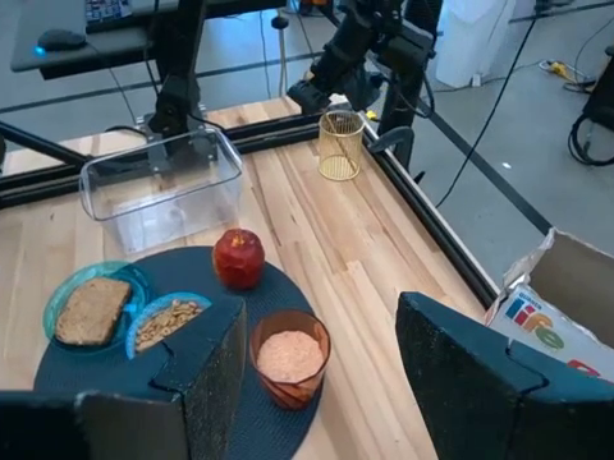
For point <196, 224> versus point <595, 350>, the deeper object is point <196, 224>.
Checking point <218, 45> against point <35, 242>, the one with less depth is point <35, 242>.
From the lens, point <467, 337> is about 8.0 cm away.
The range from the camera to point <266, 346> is 47.2 cm.
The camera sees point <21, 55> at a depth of 102.0 cm.
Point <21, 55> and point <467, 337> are 129.8 cm apart.
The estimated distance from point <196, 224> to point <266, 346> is 29.9 cm.
